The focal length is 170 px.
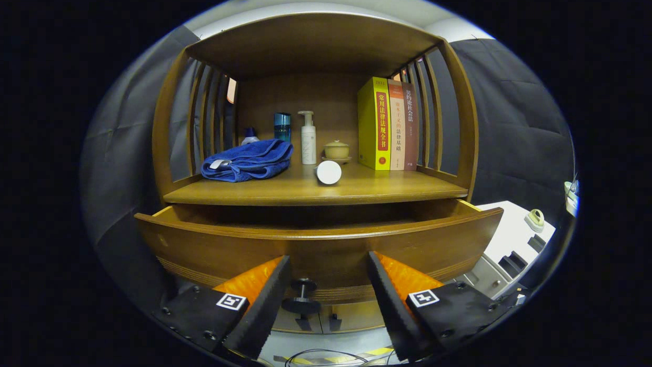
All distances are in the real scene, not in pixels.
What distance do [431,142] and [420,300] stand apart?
1.337 ft

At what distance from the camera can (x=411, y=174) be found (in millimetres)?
348

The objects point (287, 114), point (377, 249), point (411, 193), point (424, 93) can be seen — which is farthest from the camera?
point (287, 114)

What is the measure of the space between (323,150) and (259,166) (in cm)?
27.5

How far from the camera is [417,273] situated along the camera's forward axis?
0.092 m

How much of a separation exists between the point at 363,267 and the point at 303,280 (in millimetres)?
59

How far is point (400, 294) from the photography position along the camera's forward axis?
72 millimetres

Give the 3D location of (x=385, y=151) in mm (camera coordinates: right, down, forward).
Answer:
(141, -89, 387)

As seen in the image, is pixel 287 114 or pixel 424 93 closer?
pixel 424 93

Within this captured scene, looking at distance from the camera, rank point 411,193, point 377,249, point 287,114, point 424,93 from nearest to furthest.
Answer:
point 377,249 → point 411,193 → point 424,93 → point 287,114

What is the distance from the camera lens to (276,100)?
49.1cm

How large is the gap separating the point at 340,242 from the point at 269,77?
2.038 ft

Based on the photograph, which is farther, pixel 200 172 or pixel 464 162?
pixel 200 172

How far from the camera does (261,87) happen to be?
47.4 centimetres

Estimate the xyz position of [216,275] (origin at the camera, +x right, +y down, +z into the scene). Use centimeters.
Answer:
(-12.7, 11.8, 13.9)

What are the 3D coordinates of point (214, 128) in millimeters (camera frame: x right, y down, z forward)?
(-301, -175, 374)

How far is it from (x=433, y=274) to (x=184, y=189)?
433 millimetres

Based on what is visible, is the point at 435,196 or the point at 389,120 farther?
the point at 389,120

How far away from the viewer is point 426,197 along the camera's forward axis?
22.1cm

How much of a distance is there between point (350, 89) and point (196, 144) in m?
0.494

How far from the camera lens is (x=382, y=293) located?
3.30 inches

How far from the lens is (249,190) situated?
244 mm

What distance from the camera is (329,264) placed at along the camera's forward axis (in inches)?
5.37
